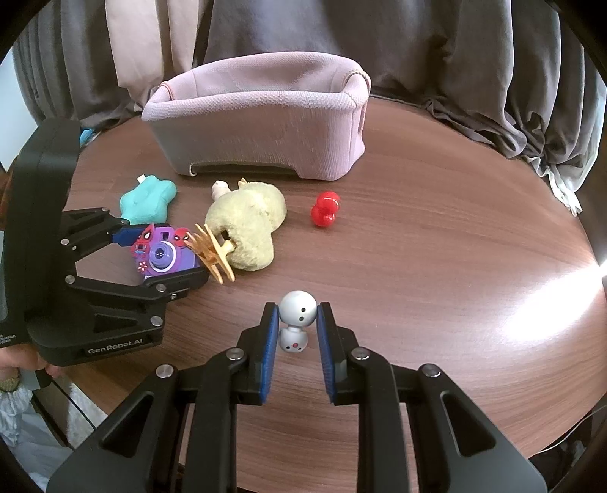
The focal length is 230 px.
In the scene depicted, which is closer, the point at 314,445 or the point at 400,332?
the point at 314,445

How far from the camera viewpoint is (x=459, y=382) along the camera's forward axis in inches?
4.87

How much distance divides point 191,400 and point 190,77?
1.102ft

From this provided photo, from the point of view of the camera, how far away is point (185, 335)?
156 mm

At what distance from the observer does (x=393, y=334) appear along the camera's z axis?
152 millimetres

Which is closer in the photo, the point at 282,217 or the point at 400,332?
the point at 400,332

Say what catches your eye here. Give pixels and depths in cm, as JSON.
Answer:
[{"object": "red toy duck", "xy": [325, 212], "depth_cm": 18.8}, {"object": "teal plush star", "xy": [146, 203], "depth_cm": 20.5}, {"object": "pink fabric basket", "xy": [265, 125], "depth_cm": 17.8}, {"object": "round brown wooden table", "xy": [436, 265], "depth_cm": 18.2}, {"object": "yellow plush chick", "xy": [246, 227], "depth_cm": 15.5}]

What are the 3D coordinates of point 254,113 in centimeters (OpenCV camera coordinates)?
(-3.5, -10.8, 16.5)

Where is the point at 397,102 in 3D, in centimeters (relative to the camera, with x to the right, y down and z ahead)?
(21.0, -30.5, 39.3)

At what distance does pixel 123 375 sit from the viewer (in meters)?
0.133

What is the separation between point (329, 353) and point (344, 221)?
0.149 metres

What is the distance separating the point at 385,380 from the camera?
6.1cm

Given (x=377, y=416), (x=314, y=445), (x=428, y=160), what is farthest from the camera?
(x=428, y=160)

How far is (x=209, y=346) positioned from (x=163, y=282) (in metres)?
0.058

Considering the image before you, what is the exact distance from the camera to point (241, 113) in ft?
0.544

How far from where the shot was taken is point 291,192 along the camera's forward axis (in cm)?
23.4

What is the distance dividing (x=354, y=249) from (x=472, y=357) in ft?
0.461

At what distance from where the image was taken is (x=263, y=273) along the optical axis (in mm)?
184
